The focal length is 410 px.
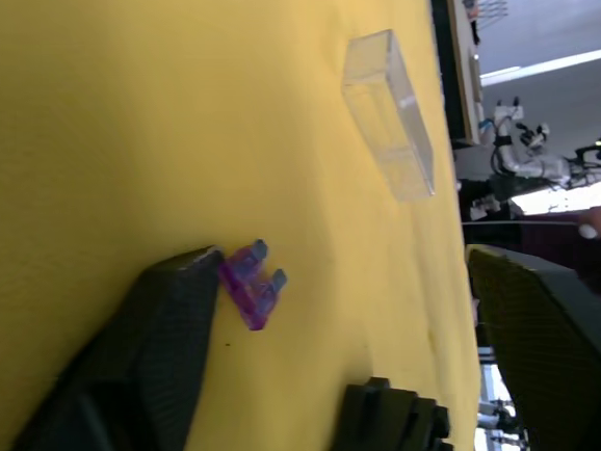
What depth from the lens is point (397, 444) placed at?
0.124m

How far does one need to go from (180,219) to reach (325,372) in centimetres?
7.7

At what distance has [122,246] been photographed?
7.3 cm

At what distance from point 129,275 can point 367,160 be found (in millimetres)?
152

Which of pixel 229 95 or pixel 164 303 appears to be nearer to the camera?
pixel 164 303

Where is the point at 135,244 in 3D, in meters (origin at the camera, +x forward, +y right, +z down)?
(0.076, -0.030, 0.003)

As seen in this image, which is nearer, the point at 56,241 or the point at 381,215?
the point at 56,241

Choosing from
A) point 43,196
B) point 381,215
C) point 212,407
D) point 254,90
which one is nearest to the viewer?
point 43,196

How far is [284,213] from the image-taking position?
0.403 ft

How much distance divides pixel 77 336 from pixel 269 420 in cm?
5.7

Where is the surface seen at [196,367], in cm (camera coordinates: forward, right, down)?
(7.7, -2.0, 2.6)

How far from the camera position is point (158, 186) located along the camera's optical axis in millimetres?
83

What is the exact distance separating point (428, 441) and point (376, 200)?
0.117m

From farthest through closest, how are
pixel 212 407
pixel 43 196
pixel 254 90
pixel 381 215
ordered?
pixel 381 215 > pixel 254 90 > pixel 212 407 > pixel 43 196

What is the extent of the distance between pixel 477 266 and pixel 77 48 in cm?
9.4

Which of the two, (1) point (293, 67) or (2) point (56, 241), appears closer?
(2) point (56, 241)

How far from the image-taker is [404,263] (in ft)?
0.839

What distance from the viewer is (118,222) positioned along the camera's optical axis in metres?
0.073

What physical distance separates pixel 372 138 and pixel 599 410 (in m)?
0.163

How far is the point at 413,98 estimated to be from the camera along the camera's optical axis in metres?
0.250

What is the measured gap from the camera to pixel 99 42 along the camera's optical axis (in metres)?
0.074

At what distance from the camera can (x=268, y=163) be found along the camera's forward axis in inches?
4.67

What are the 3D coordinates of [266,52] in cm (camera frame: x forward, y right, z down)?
(12.5, -1.0, -5.3)
